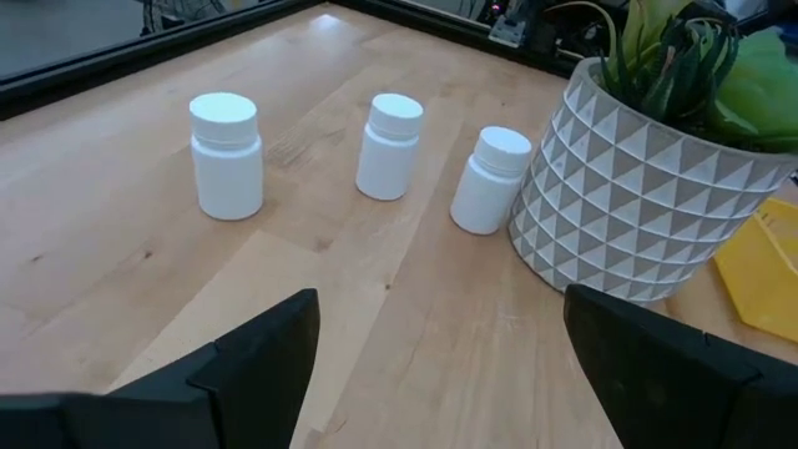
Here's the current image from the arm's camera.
Prompt: To get the tool pointing straight at the bottle seen at column 226, row 139, which way do I go and by how much? Tell me briefly.
Response: Jog 10.8 cm left and 2.6 cm up.

Prompt: Forward gap along the approach axis between gripper tips and the bottle seen at column 226, row 139? Tell me briefly.
Response: The bottle seen at column 226, row 139: 13.0 cm.

Prompt: Tell me whether the plant pot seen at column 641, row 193 sits left of the fingers. Write 1 for yes and 0 for no.
Response: 0

Prompt: How far does the arm still need to advance before the fingertips are even with the plant pot? Tell me briefly.
Response: About 11.2 cm along the axis.

